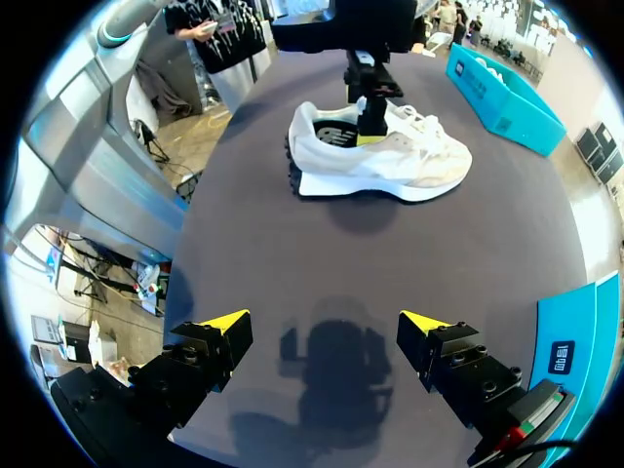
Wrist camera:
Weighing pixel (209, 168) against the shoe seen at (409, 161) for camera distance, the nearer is the shoe seen at (409, 161).
